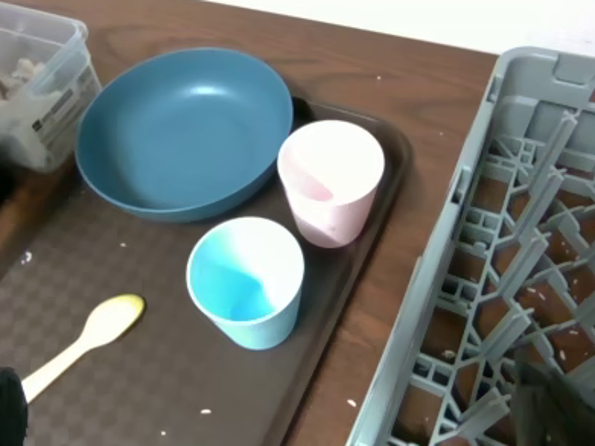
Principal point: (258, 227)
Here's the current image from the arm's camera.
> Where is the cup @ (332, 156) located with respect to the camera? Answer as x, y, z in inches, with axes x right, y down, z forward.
[2.3, -2.2, 15.1]
